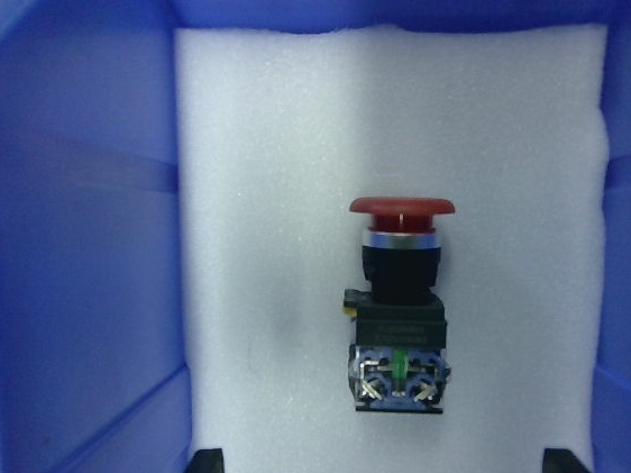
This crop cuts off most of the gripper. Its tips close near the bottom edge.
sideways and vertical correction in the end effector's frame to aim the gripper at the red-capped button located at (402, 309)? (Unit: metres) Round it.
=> 0.01 metres to the right and 0.04 metres up
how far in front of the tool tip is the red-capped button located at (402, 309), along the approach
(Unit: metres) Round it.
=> 0.03 metres
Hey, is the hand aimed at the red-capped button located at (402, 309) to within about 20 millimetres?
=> no
